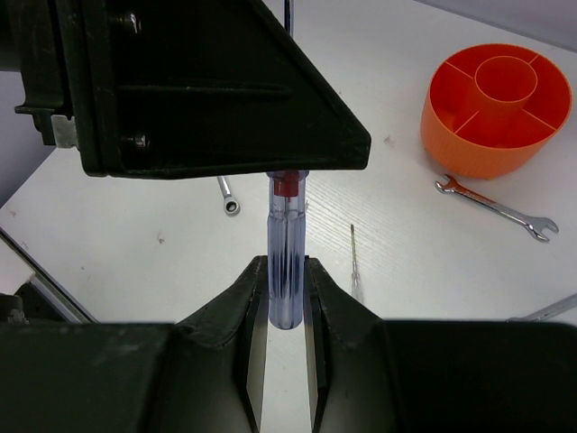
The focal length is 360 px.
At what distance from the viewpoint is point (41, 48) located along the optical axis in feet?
0.30

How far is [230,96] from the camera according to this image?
4.16 inches

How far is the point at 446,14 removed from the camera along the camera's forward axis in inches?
22.32

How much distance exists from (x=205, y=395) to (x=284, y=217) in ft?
0.27

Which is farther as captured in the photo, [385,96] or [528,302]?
[385,96]

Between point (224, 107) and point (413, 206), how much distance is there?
40.5cm

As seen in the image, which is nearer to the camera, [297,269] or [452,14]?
[297,269]

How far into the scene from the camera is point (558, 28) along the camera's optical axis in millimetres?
517

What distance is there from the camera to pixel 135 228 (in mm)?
526

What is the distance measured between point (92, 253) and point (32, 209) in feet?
0.49

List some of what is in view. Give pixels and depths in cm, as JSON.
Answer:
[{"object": "screwdriver", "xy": [286, 230], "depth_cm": 13.0}, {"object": "divided orange tub", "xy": [496, 108], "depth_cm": 37.7}]

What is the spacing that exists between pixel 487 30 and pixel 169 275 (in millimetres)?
603

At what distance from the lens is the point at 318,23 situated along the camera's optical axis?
609 mm

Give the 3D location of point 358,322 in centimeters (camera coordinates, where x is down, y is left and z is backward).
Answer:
(2.3, -1.6, -7.8)

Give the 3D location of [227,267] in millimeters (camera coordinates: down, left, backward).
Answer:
(71, 78, -480)

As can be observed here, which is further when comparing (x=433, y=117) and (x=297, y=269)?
(x=433, y=117)

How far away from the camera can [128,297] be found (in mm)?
489

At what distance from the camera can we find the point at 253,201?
1.667ft
